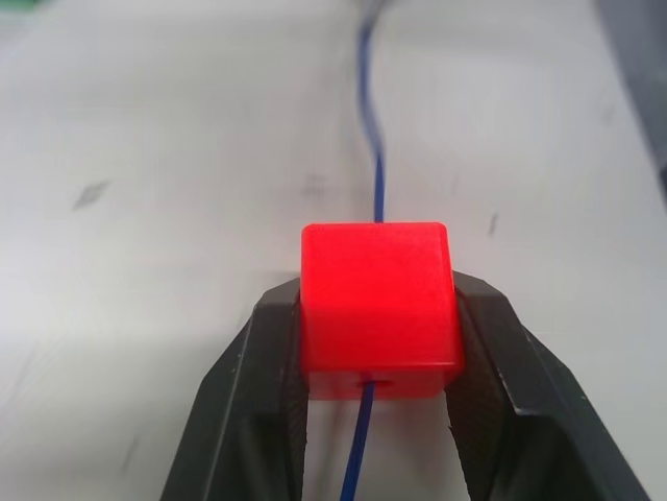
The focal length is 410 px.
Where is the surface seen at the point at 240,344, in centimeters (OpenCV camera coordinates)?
(-1.6, 1.7, 7.1)

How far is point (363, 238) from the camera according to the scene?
0.081 m

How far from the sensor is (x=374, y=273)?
7.8 cm

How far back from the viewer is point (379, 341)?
2.88 inches

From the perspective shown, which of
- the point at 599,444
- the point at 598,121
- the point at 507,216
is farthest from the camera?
the point at 598,121

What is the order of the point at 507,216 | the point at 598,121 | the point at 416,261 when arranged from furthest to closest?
the point at 598,121, the point at 507,216, the point at 416,261

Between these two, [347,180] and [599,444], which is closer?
[599,444]

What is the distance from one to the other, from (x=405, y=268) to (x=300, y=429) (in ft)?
0.113

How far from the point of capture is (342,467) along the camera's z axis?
8.3 centimetres

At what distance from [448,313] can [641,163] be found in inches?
4.22

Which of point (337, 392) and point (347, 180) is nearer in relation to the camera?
point (337, 392)

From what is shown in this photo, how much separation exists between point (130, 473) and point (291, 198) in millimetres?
77

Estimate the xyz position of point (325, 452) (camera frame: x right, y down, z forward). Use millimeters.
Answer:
(-2, 42, 85)

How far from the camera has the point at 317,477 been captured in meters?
0.083

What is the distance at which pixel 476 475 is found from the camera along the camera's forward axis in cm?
6.9

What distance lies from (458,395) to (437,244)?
29 mm

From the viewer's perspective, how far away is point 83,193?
0.403 ft

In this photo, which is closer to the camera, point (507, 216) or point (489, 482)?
point (489, 482)

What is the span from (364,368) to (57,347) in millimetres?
78

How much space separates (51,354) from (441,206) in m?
0.108

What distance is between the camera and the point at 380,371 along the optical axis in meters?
0.072

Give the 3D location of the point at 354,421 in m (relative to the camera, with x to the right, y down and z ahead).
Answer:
(0.005, 0.037, 0.087)

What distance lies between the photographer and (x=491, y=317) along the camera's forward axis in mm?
71
